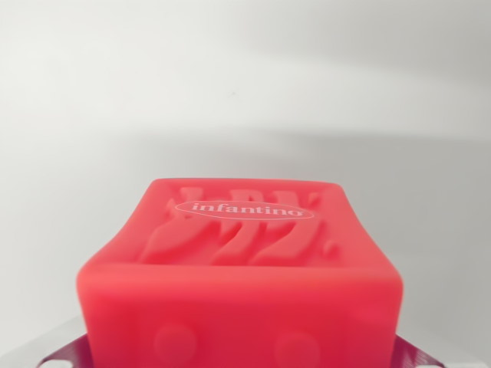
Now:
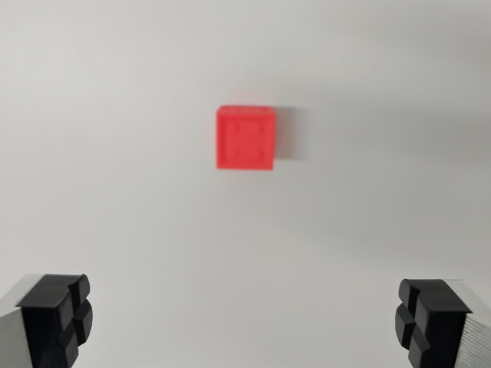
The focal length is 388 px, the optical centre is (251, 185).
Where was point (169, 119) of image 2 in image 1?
[129, 175]
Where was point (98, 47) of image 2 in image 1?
out of view
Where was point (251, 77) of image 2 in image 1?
[307, 77]
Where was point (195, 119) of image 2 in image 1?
[184, 174]
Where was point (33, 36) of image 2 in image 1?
out of view
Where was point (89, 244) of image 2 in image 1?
out of view
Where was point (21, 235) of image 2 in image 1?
out of view
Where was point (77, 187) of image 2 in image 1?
out of view
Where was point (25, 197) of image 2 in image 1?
out of view
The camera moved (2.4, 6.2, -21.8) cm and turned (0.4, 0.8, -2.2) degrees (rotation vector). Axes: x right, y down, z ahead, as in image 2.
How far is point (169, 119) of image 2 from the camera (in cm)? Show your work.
Match in image 1: (129, 175)
Lens distortion: small
With the camera's turn undone = (129, 175) rotated by (-0.4, -0.8, 2.2) degrees = (123, 173)
Parallax in y = 173 - 119 = 54 px
Pixels from centre = 173 - 185 = -12 px
Depth = (focal length · move down - pixels from centre · move ahead) / parallax = (388 · 6.2 - (-12) · (-21.8)) / 54 = (2405.6 - 261.6) / 54 = 2144 / 54 = 39.7 cm
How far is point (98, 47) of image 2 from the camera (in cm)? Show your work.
Match in image 1: out of view, so can't triangulate
Depth by eye ≈ 38.1 cm
